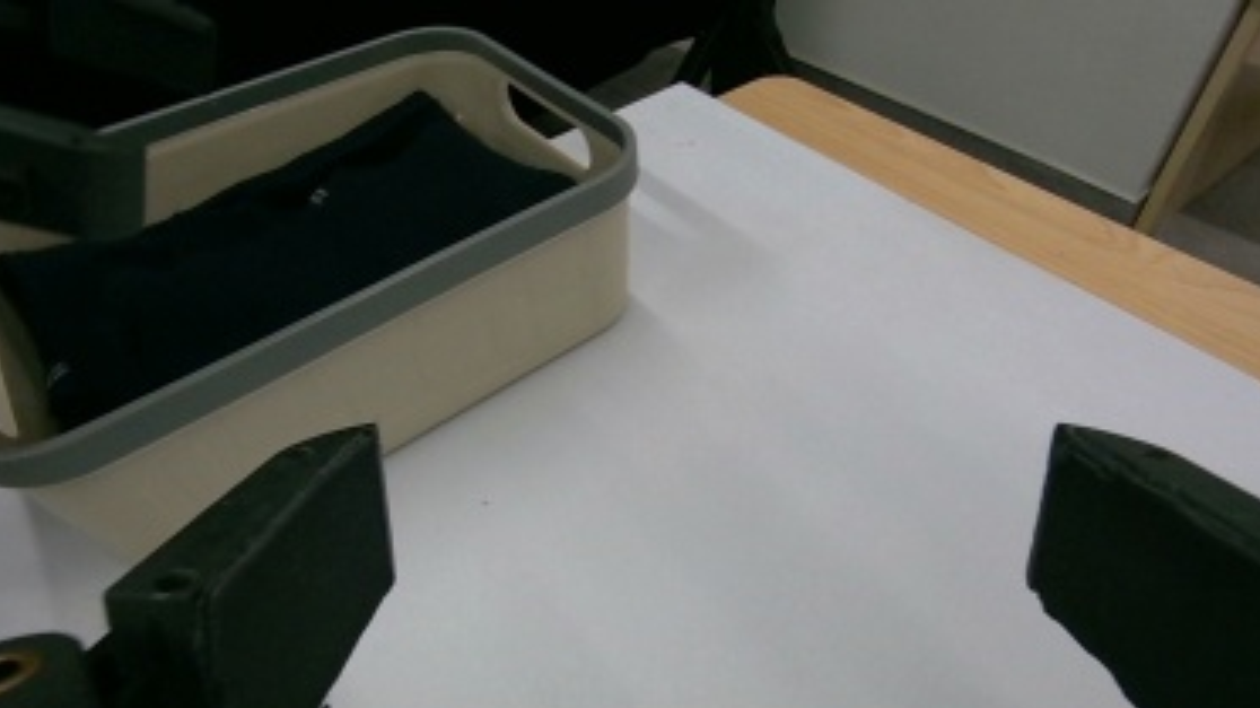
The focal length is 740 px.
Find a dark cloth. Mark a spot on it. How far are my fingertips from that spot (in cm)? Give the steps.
Where the fingertips would meet: at (699, 462), depth ≈ 11.2 cm
Dark cloth: at (143, 306), depth ≈ 32.0 cm
Ahead = object depth - fingertip depth = 32.0 - 11.2 = 20.8 cm
Right of the fingertips ≈ -22.7 cm
Down from the fingertips ≈ -5.3 cm
Straight-line distance = √(ahead² + right² + down²) = √(20.8² + (-22.7)² + (-5.3)²) = 31.2 cm
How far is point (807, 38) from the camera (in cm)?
160.8
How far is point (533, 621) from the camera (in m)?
0.26
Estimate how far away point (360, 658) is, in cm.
25.6
